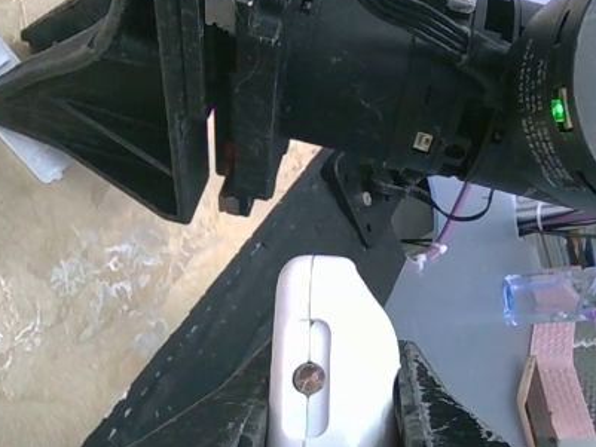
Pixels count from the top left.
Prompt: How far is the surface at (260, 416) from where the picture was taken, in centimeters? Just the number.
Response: 10.2

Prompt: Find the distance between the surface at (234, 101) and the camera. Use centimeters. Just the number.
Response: 17.0

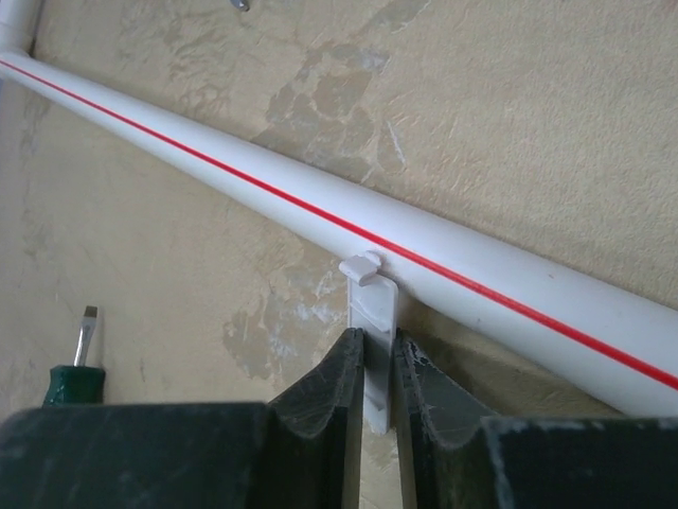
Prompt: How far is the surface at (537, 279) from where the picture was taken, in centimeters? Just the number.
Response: 10.2

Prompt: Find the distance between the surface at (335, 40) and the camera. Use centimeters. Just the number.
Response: 19.3

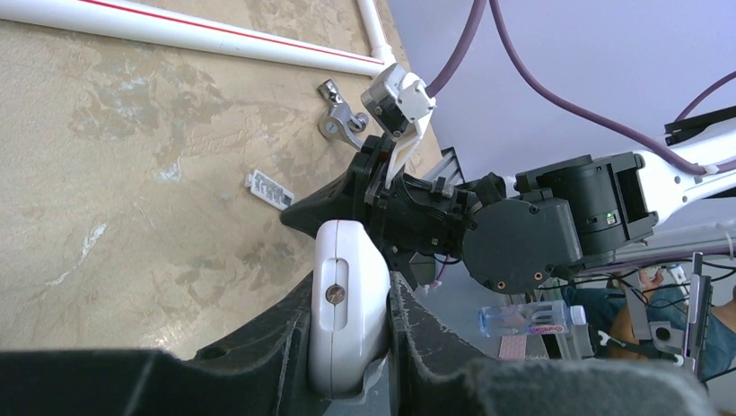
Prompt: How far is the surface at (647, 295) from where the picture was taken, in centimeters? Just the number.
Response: 73.7

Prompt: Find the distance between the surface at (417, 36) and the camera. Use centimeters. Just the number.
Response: 76.7

